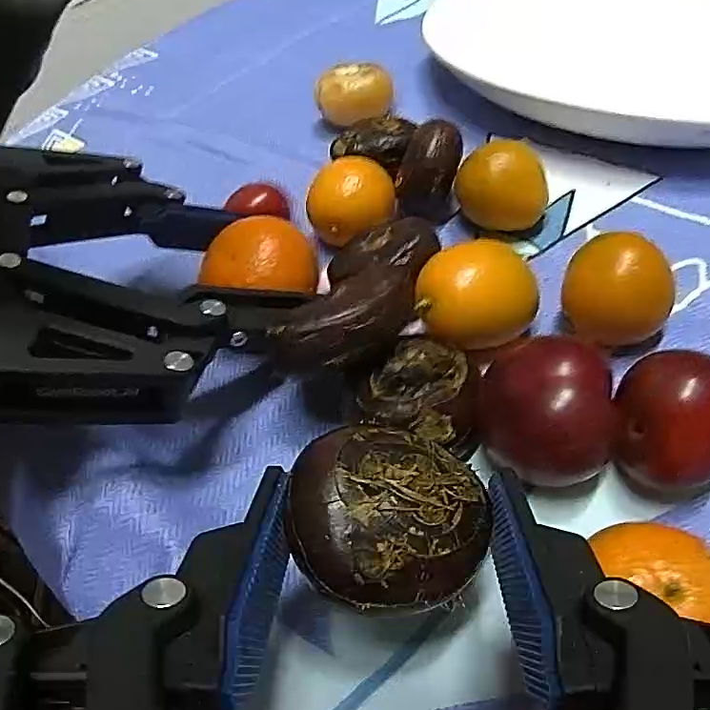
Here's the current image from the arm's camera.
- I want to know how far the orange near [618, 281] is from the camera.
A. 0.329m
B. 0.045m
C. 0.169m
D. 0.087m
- C. 0.169m
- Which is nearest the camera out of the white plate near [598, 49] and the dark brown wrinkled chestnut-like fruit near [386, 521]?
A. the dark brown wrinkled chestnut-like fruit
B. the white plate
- A. the dark brown wrinkled chestnut-like fruit
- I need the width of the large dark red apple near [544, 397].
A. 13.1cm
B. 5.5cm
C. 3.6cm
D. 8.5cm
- C. 3.6cm
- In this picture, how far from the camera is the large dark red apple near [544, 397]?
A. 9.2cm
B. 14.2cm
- B. 14.2cm
